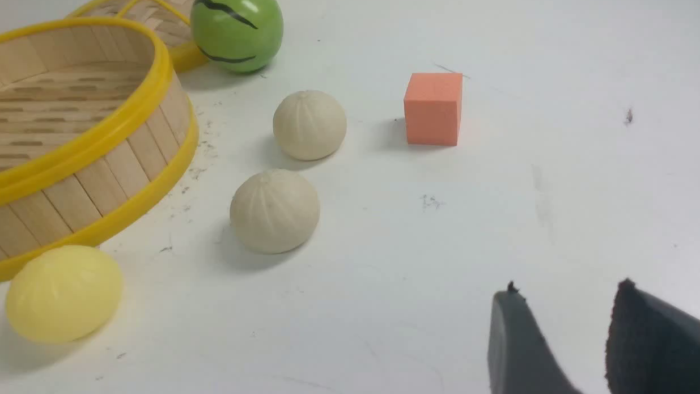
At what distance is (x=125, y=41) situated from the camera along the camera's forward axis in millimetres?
420

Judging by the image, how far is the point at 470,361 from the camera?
231mm

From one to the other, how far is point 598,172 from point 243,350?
22.7 centimetres

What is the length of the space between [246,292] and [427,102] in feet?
0.524

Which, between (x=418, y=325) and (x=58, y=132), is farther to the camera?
(x=58, y=132)

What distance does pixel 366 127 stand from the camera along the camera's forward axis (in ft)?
1.226

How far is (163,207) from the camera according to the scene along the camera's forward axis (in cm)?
34.2

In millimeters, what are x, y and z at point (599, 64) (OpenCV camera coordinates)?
(190, -101, 389)

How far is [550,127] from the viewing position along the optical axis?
34.3 centimetres

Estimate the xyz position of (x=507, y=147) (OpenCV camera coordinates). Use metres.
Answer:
(0.103, -0.032, 0.335)

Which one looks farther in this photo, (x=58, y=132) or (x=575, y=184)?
(x=58, y=132)

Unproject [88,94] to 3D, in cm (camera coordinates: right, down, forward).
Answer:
(-20.6, -8.1, 41.5)

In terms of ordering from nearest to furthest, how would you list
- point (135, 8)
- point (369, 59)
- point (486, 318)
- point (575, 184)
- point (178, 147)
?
point (486, 318) → point (575, 184) → point (178, 147) → point (369, 59) → point (135, 8)

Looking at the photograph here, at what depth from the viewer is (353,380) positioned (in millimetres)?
233

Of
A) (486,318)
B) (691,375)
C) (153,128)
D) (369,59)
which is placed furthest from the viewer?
(369,59)

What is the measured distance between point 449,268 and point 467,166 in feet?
0.275

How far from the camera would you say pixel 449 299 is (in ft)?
0.841

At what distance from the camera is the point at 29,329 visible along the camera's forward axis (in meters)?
0.253

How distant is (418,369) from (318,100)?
0.606ft

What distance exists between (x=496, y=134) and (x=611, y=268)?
124mm

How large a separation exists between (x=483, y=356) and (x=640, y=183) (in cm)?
14.8

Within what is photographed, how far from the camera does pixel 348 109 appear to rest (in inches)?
15.48

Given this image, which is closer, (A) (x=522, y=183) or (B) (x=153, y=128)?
(A) (x=522, y=183)
